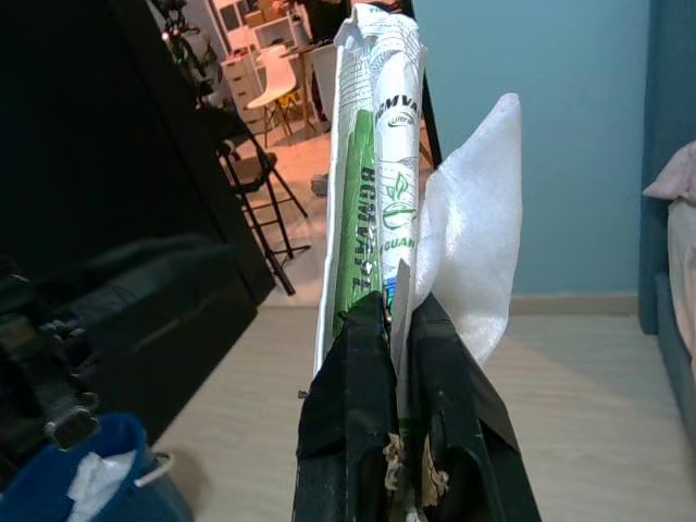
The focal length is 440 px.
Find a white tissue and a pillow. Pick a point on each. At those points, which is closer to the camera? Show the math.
White tissue: at (470, 223), depth ≈ 10.2 cm
Pillow: at (675, 184), depth ≈ 75.9 cm
Depths: 10.2 < 75.9
Closer: white tissue
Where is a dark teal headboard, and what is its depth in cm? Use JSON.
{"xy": [670, 98], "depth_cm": 78.9}
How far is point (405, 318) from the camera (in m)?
0.082
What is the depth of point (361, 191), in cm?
12.2
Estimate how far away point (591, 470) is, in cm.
81.3
